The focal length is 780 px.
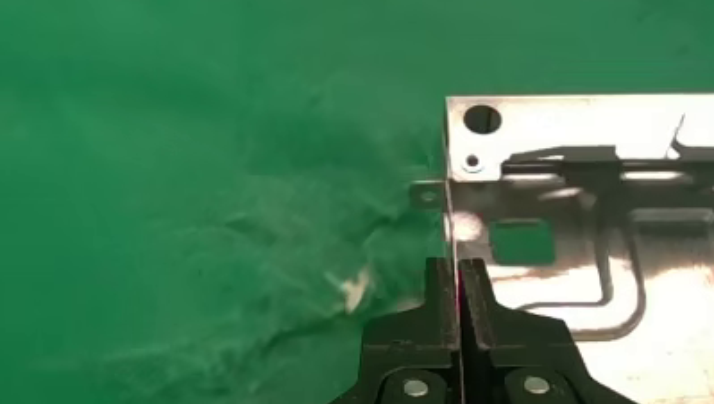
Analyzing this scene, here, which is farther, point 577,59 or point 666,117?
point 577,59

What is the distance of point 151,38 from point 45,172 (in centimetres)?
4.3

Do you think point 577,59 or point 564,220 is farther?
point 577,59

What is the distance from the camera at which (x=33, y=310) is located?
183mm

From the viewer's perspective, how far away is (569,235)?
0.572ft

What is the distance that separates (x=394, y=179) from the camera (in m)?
0.206

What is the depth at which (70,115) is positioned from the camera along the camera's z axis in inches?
7.76

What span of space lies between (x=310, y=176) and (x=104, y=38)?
0.200 ft

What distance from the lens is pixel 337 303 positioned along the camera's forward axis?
194 mm

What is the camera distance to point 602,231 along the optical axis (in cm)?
17.4

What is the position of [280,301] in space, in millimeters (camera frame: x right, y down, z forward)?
(-19, 25, 192)

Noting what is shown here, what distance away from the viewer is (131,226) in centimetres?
19.2

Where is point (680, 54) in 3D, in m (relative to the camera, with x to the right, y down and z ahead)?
(0.097, -0.044, 0.232)

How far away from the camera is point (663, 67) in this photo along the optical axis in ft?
0.755

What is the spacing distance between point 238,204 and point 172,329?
35mm

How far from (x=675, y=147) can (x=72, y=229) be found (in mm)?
141

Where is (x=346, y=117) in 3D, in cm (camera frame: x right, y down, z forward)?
(-0.2, -2.2, 20.9)

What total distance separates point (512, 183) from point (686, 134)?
0.041 meters

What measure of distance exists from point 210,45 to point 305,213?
5.0 cm

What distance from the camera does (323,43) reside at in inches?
8.42
